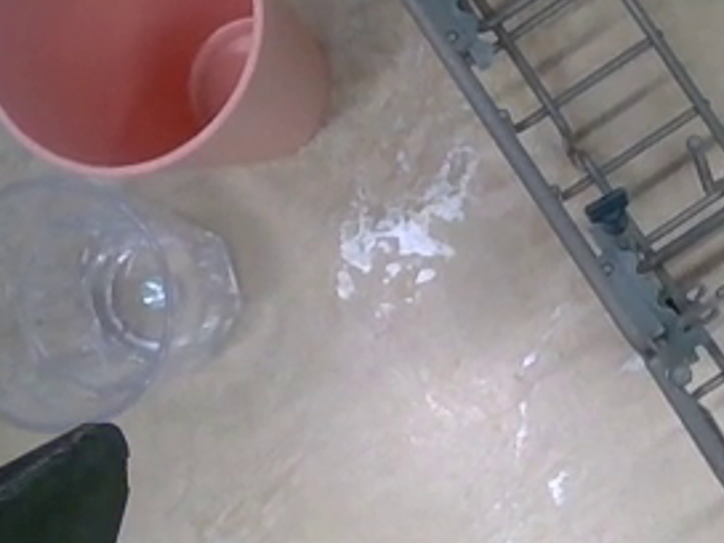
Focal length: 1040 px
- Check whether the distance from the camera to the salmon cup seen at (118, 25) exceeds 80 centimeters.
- No
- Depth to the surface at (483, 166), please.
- 16.0 inches
